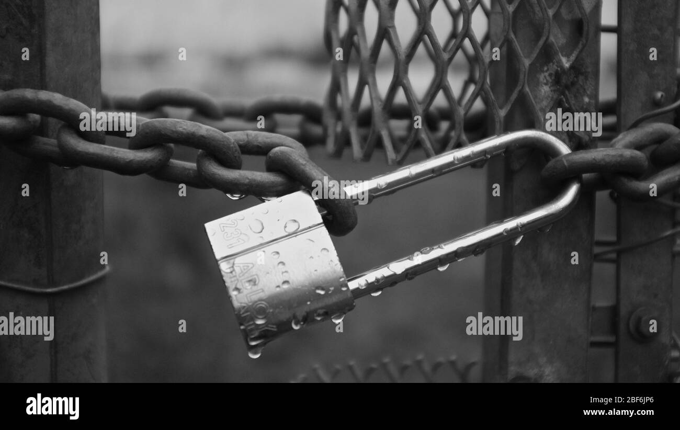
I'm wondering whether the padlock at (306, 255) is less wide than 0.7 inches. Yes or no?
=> no
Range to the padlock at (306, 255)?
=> 12.1 inches
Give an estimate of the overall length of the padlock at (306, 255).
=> 4.3 inches
